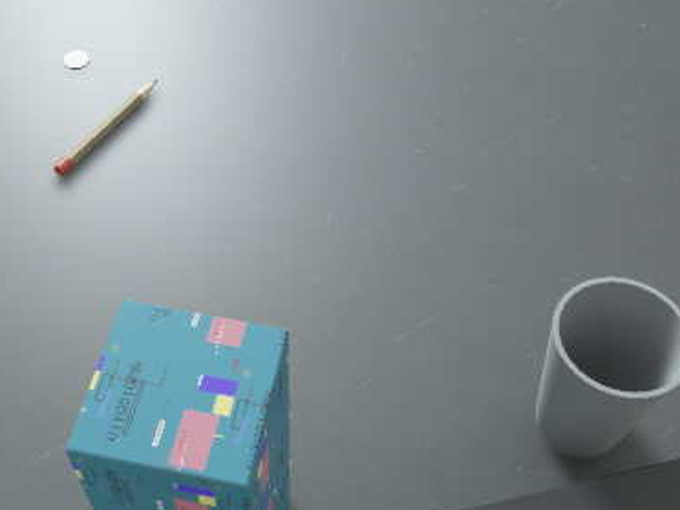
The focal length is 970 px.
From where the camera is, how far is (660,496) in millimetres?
521

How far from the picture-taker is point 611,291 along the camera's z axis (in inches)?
20.70

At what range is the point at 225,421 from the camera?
368mm

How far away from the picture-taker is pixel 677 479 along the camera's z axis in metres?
0.527

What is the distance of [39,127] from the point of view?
69.9cm

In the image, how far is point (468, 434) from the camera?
1.867ft

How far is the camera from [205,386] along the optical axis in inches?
14.83

